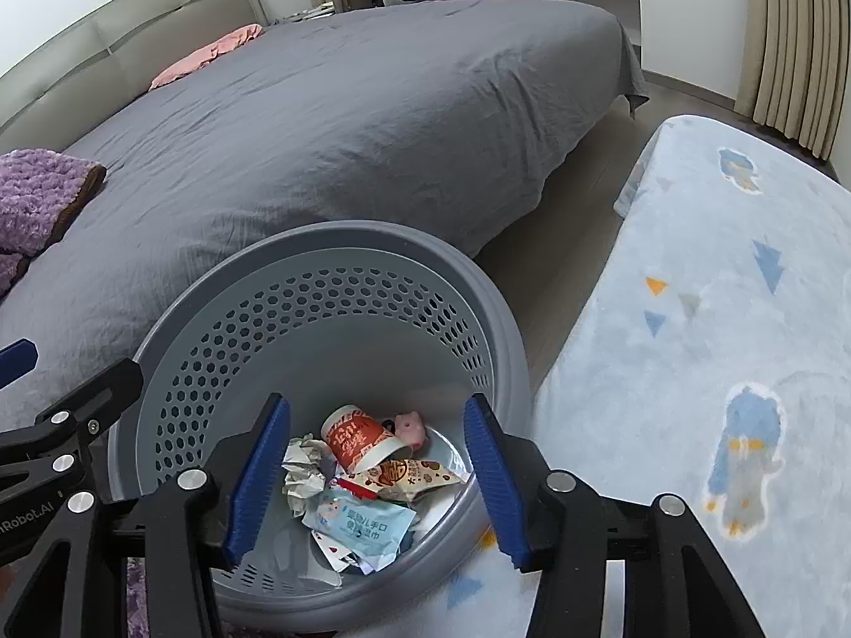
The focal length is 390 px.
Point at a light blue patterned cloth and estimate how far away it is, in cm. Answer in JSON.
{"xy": [695, 356], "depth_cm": 16.6}
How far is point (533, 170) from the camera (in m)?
0.61
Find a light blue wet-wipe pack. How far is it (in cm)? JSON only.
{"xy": [372, 528], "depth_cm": 31.5}
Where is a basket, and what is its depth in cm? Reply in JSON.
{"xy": [372, 315], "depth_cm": 33.5}
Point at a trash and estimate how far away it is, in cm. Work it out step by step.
Location: (358, 442)
Endpoints: (340, 463), (376, 420)
Span in pixels = √((376 − 340)² + (463 − 420)²) = 56 px
Real span ≈ 5.7 cm
Distance = focal length × real span / span in pixels = 390 × 5.7 / 56 = 39.7 cm
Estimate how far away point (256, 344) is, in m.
0.34
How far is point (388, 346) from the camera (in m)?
0.35
